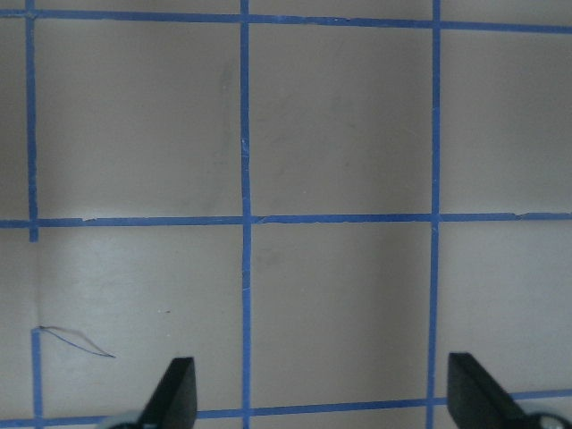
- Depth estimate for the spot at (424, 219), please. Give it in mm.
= 526
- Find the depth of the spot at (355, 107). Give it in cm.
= 51.0
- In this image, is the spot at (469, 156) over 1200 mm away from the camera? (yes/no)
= No
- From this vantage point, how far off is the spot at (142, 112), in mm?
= 486
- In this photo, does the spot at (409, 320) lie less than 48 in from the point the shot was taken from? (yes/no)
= Yes
